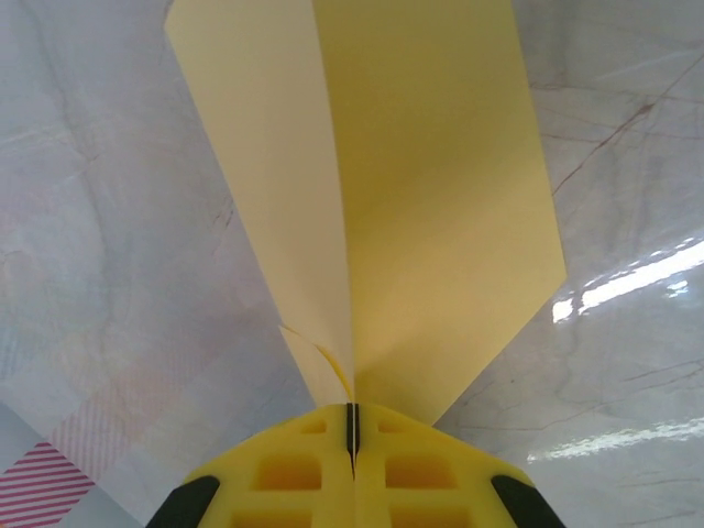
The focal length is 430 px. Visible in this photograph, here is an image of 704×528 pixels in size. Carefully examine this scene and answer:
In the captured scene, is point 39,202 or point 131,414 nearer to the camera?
point 39,202

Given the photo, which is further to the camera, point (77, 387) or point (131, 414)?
point (77, 387)

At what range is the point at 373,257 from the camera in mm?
119

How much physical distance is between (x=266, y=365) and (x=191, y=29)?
0.139 m

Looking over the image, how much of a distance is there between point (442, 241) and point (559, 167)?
0.032 meters

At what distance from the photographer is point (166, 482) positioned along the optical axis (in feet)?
1.239

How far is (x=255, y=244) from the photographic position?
15.7 cm

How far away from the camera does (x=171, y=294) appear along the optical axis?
0.671 feet

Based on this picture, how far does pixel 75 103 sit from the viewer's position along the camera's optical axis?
0.162m

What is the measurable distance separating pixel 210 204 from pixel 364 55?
3.38 inches

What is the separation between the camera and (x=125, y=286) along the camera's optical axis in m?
0.220

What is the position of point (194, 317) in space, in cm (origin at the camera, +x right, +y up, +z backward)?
(-7.3, -2.5, -20.6)

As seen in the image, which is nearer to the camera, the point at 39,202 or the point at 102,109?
the point at 102,109

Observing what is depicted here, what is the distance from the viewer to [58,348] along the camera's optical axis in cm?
31.4

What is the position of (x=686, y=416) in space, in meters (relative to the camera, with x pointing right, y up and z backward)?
(0.094, -0.042, -0.119)

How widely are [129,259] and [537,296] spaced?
0.583ft

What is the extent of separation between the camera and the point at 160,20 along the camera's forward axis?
12.6 cm

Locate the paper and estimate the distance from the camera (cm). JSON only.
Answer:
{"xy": [418, 165], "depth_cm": 10.4}
